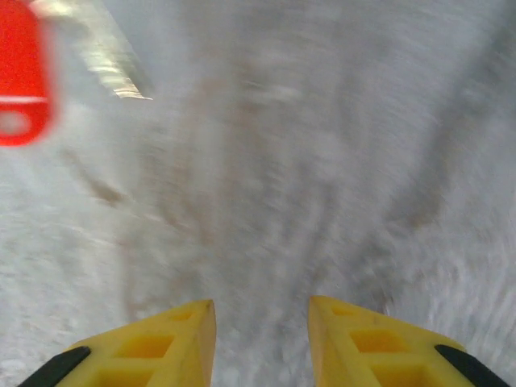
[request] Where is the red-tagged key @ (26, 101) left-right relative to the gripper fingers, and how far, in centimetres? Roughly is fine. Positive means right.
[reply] -6
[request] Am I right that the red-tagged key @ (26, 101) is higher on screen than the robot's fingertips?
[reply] yes
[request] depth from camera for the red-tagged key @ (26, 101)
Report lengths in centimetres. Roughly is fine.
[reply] 8
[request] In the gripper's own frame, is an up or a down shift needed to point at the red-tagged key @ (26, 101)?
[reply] up
